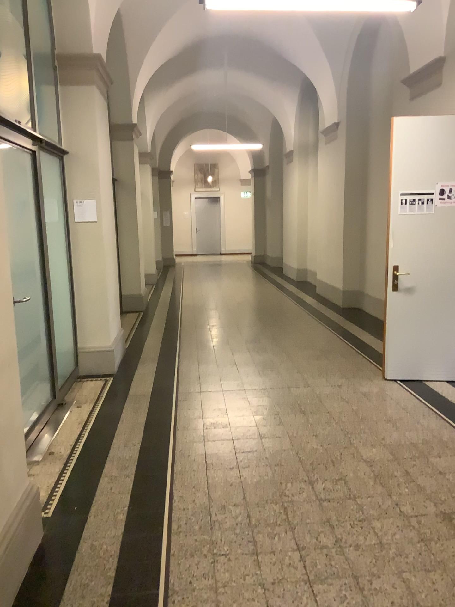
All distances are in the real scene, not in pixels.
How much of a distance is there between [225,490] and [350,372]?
2.40 metres

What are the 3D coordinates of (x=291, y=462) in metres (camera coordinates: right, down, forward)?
(0.41, 1.05, 3.19)

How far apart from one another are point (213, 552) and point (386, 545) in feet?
2.68

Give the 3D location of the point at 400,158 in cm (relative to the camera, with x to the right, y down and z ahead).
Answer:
(154, -122, 446)

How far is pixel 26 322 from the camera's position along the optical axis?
3.12 m

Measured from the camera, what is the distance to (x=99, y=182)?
15.9ft

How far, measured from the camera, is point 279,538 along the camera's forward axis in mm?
2439

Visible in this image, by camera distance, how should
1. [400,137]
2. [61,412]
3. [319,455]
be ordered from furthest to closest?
[400,137] → [61,412] → [319,455]

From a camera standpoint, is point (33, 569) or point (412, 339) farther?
point (412, 339)

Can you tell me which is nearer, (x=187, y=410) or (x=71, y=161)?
(x=187, y=410)

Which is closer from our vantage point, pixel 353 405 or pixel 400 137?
pixel 353 405

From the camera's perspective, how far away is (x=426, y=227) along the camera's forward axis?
4.45 metres

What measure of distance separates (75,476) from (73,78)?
3.55 m

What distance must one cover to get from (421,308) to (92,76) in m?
3.73

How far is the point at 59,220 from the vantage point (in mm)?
4832

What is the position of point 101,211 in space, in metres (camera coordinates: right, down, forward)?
(-1.21, -0.84, 4.90)

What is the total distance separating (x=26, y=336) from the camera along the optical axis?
10.5ft

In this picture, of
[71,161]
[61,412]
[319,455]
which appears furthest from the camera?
[71,161]

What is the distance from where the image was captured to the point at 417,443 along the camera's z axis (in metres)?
3.40

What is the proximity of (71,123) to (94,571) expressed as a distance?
12.9 ft

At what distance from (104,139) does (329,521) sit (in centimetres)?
390

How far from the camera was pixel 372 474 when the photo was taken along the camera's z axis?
3014 mm

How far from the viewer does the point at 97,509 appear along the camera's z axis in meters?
2.70
